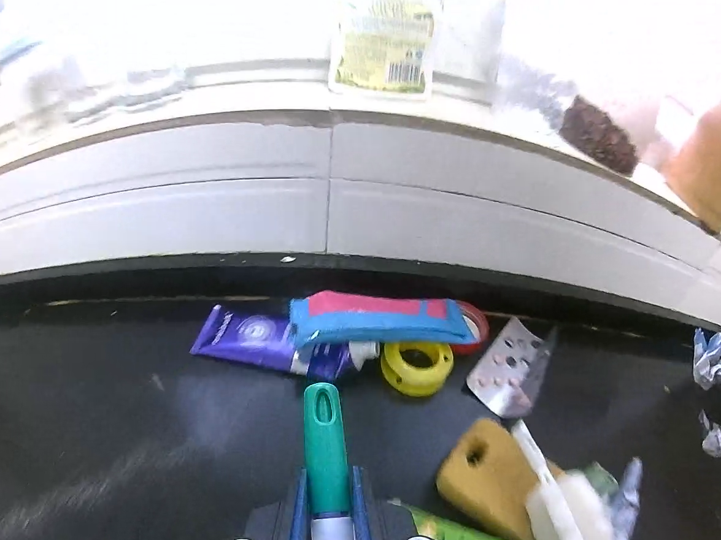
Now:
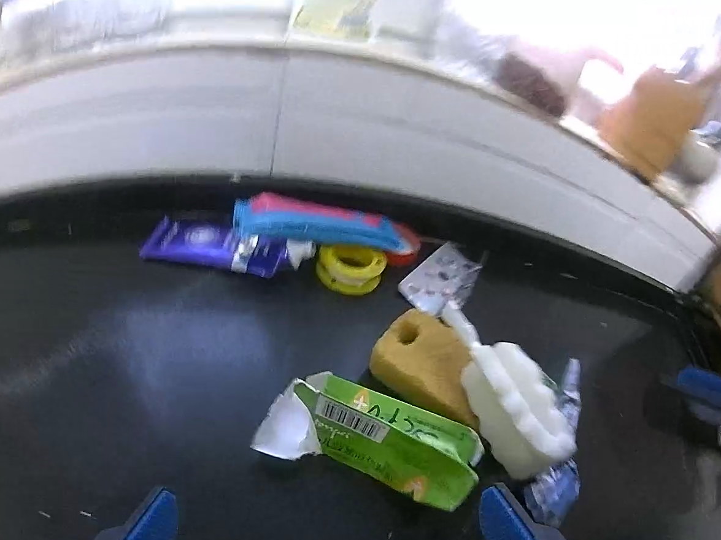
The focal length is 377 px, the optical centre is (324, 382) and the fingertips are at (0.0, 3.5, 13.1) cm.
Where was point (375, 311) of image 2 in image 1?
[442, 412]
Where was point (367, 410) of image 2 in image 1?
out of view
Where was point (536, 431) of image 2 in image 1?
out of view
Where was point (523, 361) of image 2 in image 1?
[587, 498]
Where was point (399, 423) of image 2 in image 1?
out of view
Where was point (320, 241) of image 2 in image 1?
[384, 340]
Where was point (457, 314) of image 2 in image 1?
[526, 440]
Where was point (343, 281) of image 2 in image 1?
[409, 381]
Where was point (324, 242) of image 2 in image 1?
[388, 341]
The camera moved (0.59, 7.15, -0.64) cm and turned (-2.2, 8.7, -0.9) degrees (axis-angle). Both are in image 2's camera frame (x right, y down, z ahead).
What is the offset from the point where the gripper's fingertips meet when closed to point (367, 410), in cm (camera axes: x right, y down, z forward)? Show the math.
Same point in image 1: out of view, so can't triangulate
Depth by eye ≈ 22.5 cm
Right of the camera = (x - centre x) · depth / focal length = (367 - 324) · 22.5 / 377 = 2.6 cm
Down from the camera = (y - centre y) · depth / focal length = (410 - 382) · 22.5 / 377 = 1.7 cm
From the fingertips = (right, down, depth) - fingertips = (2.6, 1.7, 22.5) - (0.0, 3.5, 13.1) = (2.6, -1.8, 9.4) cm
Between the fingers? no
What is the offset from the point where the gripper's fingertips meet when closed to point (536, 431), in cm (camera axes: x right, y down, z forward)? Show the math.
Same point in image 1: out of view, so can't triangulate
Depth by eye ≈ 17.7 cm
Right of the camera ≈ 11.3 cm
Down from the camera ≈ 2.6 cm
From the fingertips = (right, down, depth) - fingertips = (11.3, 2.6, 17.7) - (0.0, 3.5, 13.1) = (11.3, -0.9, 4.6) cm
Between the fingers? no
